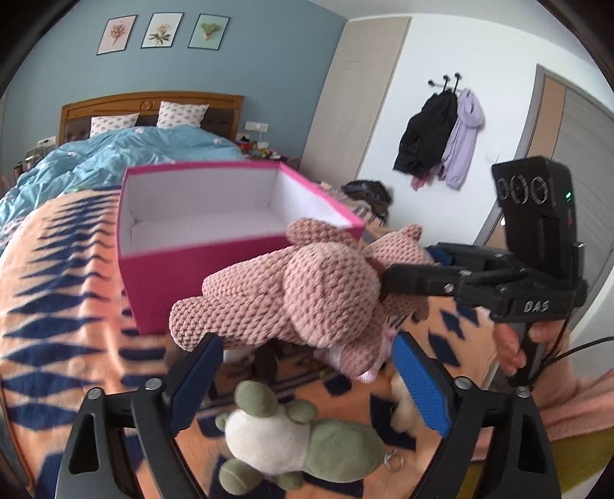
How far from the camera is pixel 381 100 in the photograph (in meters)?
1.490

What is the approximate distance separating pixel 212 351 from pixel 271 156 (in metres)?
2.177

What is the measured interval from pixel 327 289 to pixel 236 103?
223.7 cm

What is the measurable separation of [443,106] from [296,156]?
1655 mm

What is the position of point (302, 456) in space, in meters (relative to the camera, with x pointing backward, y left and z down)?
(-0.114, 0.003, 0.115)

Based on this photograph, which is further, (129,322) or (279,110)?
(279,110)

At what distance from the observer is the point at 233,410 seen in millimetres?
172

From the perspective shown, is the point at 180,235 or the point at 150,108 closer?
the point at 180,235

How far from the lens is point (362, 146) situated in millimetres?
1761

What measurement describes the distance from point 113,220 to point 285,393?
397 mm

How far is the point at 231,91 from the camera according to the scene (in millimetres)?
1595

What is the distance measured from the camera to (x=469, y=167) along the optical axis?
111.9cm

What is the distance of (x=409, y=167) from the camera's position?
54.66 inches

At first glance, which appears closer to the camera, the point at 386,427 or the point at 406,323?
the point at 386,427

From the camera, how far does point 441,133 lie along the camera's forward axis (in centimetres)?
108.1

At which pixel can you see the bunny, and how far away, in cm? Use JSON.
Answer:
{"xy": [300, 296], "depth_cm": 12.2}

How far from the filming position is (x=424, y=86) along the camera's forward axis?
3.840ft

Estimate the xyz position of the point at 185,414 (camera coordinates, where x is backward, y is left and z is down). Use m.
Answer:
(-0.063, 0.042, 0.050)
